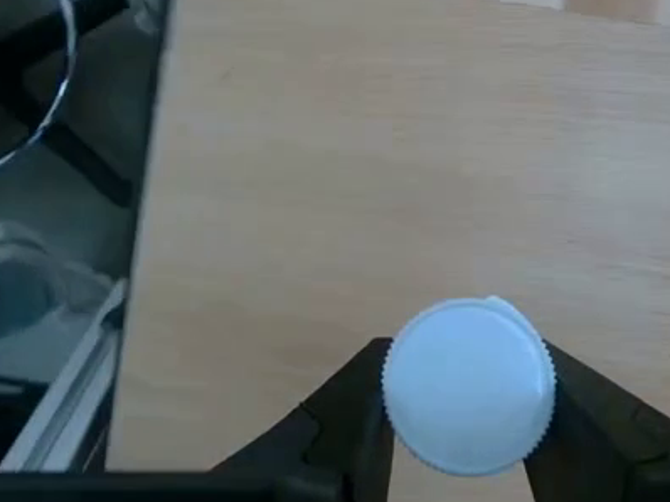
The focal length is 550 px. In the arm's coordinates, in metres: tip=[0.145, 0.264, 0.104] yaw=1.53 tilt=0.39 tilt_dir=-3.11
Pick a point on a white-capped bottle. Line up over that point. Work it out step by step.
White-capped bottle: pixel (468, 381)
Where the gripper would land: (451, 362)
Error right in the picture ≈ 0.001 m
Error up in the picture ≈ 0.001 m
Picture right, in the arm's axes = (cos(yaw), sin(yaw)) = (cos(1.53), sin(1.53)) = (0.041, 0.999)
Picture up, in the arm's axes = (-sin(yaw), cos(yaw)) = (-0.999, 0.041)
Move = error right * picture right + error up * picture up = 0.001 * (0.041, 0.999) + 0.001 * (-0.999, 0.041) = (-0.001, 0.001) m
Goal = tip + move = (0.145, 0.264) + (-0.001, 0.001) = (0.144, 0.265) m
Distance to move = sqrt((-0.001)^2 + 0.001^2) = 0.001 m
Lined up before moving (within 0.02 m)? 0.001 < 0.02, so yes
